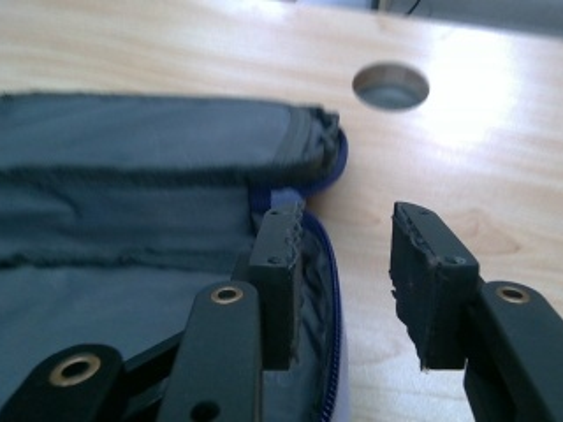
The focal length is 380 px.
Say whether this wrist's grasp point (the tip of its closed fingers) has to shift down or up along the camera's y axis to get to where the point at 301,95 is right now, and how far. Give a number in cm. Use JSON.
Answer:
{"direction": "up", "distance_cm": 8.2}

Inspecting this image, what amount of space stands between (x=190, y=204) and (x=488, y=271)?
5.60 inches

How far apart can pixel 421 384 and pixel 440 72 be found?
201 millimetres

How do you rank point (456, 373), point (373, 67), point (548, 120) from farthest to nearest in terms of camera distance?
point (373, 67) → point (548, 120) → point (456, 373)

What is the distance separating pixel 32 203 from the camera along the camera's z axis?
0.656 ft

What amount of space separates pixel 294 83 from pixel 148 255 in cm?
14.7

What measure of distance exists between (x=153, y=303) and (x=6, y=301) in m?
0.07

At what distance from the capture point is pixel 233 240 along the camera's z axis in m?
0.18

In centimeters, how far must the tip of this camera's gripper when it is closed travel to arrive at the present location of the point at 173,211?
10.3

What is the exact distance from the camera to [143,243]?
0.627 ft

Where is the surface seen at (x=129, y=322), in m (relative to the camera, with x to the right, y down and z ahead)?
(-0.064, 0.047, 0.167)

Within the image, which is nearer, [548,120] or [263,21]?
[548,120]

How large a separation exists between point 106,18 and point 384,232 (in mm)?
289

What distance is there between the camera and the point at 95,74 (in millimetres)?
280

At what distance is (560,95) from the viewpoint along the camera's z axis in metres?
0.23

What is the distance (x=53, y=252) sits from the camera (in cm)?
19.7

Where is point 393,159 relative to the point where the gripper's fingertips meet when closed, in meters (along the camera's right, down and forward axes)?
(0.045, -0.036, 0.102)

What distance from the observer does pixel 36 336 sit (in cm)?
16.9

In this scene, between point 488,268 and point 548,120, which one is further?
point 548,120

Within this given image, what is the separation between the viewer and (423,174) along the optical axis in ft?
0.67

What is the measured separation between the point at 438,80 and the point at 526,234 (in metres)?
0.12

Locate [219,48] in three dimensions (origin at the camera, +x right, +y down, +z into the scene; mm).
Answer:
(-45, -120, 287)

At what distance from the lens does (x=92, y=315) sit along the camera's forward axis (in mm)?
173

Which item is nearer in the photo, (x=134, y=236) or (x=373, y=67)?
(x=134, y=236)

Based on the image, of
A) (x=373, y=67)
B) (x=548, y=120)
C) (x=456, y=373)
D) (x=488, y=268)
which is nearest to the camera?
(x=456, y=373)

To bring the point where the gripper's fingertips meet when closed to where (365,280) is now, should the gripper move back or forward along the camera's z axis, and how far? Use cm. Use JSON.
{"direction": "forward", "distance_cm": 6.3}

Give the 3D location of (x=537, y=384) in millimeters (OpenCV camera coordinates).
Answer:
(34, 23, 47)
